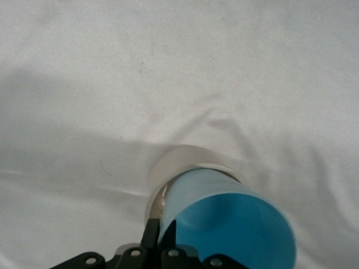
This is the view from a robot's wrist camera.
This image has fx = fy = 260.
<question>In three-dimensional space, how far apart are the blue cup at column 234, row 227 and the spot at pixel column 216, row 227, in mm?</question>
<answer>18 mm.</answer>
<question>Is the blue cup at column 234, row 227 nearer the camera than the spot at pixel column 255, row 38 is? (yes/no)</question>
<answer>Yes.</answer>
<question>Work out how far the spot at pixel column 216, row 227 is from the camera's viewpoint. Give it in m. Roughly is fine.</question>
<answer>0.21 m.</answer>
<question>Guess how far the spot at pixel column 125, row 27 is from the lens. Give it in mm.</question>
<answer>251 mm.</answer>
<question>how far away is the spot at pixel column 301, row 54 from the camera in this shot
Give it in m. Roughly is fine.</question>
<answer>0.27 m.</answer>
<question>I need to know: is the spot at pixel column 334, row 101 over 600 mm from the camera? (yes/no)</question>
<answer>No.</answer>
